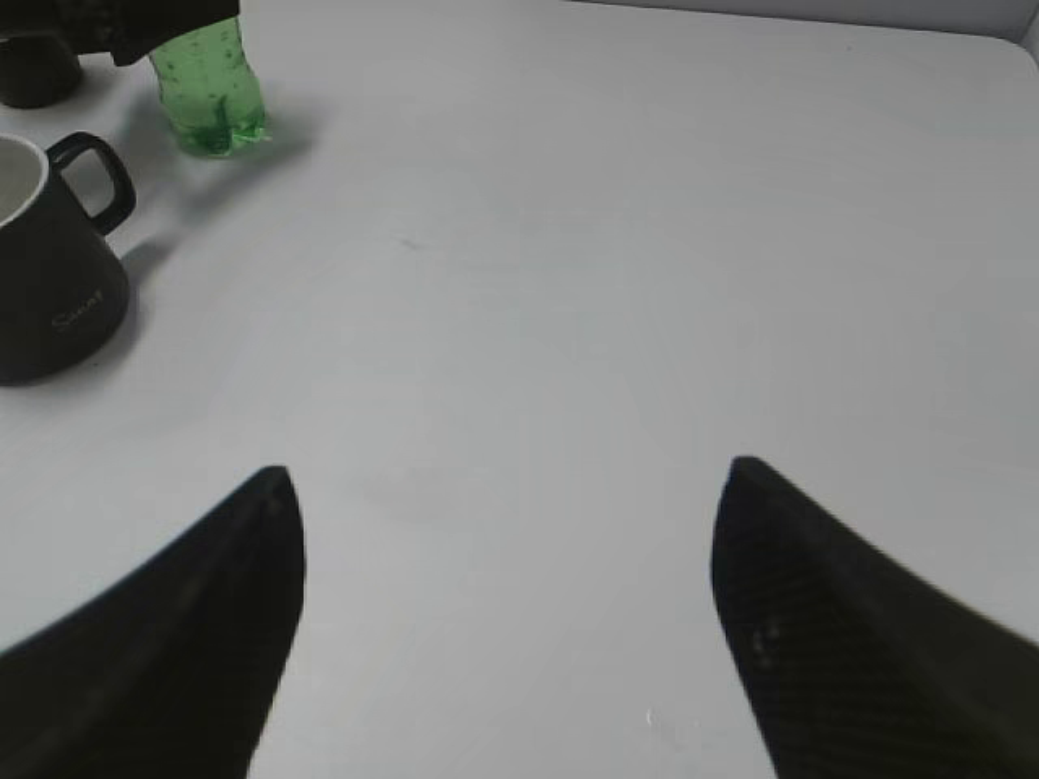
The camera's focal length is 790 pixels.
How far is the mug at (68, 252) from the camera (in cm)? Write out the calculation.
Physical size ≈ 11.7 cm
Opposite edges: (68, 137), (68, 367)
Size in pixels = 367 − 137 = 230 px
Depth = focal length × physical size ÷ size in pixels = 790 × 11.7 ÷ 230 = 40.2 cm
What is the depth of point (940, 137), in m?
0.523
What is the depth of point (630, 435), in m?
0.377
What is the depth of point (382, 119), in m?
0.531
